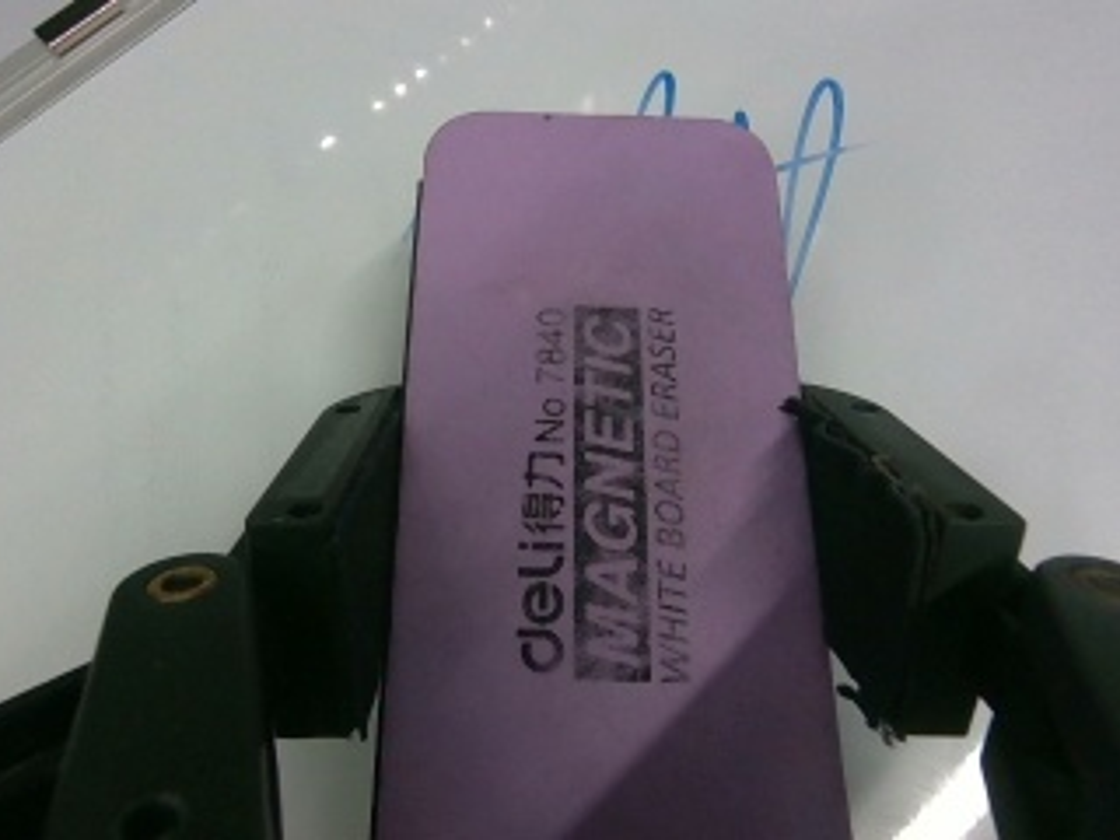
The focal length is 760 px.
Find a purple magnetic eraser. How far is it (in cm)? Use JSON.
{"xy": [610, 708], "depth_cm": 7.4}
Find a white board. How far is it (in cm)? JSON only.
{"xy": [68, 358], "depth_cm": 13.7}
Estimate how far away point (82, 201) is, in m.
0.15
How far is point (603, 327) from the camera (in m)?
0.09
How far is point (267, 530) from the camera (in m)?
0.07
